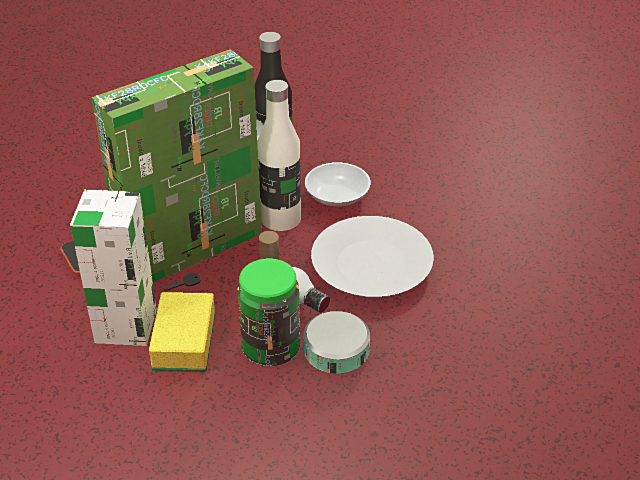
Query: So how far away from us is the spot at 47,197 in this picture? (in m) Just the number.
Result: 1.58
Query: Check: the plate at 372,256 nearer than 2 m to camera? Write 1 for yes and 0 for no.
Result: 1
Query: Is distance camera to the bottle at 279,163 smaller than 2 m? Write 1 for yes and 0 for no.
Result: 1
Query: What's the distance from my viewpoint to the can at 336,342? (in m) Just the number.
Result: 1.30
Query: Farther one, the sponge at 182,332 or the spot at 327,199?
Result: spot at 327,199
